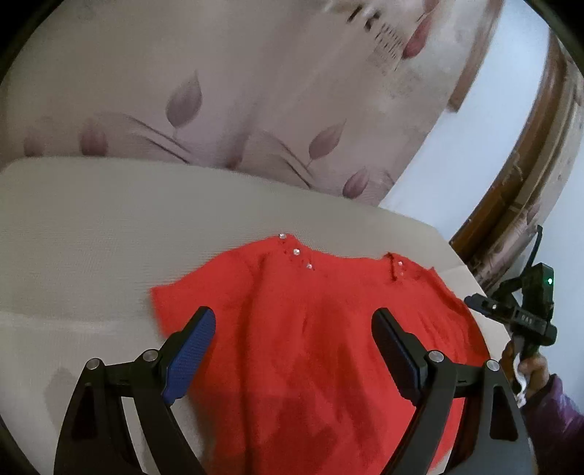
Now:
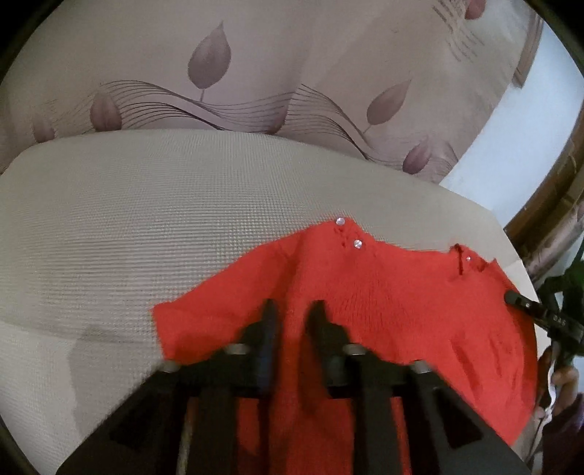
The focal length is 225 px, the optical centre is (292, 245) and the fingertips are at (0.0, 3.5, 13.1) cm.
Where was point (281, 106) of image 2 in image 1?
[239, 146]
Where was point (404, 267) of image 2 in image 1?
[338, 271]
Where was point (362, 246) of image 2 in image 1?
[299, 253]
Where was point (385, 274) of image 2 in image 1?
[321, 276]
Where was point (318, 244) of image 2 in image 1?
[265, 253]
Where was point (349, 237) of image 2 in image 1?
[289, 247]
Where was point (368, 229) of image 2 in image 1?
[307, 241]
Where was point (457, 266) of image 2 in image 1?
[389, 270]
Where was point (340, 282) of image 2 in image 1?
[284, 282]
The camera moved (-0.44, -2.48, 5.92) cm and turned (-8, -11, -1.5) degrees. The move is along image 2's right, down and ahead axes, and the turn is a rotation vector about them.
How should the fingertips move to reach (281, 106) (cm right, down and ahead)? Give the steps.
Match in image 1: (239, 146)
Lens distortion: too large to triangulate
Depth: about 24.6 cm
Right of the camera: about -1.4 cm
Down from the camera: about -17.7 cm
From the fingertips = (right, down, depth) - fingertips = (-1.4, -17.7, 24.6) - (0.0, 3.5, 13.1) = (-1.4, -21.2, 11.5) cm
Would the fingertips close on that exact spot? no
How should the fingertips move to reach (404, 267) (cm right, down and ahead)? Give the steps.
Match in image 1: (338, 271)
Lens distortion: too large to triangulate
Depth: about 18.7 cm
Right of the camera: about 10.3 cm
Down from the camera: about 2.0 cm
From the fingertips = (right, down, depth) - fingertips = (10.3, 2.0, 18.7) - (0.0, 3.5, 13.1) = (10.3, -1.5, 5.6) cm
Would the fingertips close on that exact spot? no
